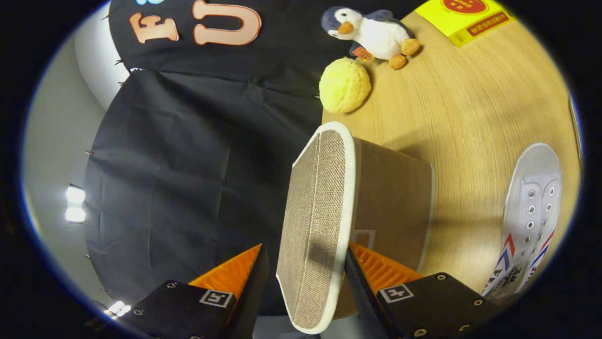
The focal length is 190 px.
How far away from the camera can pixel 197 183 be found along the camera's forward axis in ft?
2.825

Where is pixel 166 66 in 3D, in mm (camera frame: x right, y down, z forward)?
(-831, -715, 798)

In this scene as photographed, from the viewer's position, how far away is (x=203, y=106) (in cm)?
94.8

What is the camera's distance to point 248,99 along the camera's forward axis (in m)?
0.987

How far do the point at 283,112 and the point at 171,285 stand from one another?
1041mm

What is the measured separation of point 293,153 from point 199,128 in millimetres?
556

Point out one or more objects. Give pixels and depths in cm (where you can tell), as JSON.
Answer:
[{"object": "plush penguin", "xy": [374, 33], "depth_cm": 28.8}, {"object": "yellow card", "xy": [465, 12]}, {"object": "black cloth wall", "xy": [183, 170], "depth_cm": 84.9}, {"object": "tan box", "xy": [395, 205], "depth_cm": 19.9}, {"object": "white shoe", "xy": [527, 217]}, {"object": "yellow knitted ball", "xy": [344, 85], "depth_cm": 41.8}]

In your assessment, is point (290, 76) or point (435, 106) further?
point (290, 76)

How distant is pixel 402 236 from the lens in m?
0.202

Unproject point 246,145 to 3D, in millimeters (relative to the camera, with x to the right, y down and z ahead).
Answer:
(-296, -150, 1005)

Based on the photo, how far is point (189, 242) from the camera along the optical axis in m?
0.769

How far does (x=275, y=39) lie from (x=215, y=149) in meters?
0.678

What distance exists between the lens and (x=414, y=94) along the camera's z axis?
12.29 inches

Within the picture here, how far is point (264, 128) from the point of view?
1.041 meters

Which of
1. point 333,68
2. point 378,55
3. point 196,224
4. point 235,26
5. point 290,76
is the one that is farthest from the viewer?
point 290,76

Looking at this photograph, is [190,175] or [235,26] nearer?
[235,26]

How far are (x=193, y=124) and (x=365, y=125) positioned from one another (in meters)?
0.888

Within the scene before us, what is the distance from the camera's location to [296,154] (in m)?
1.079
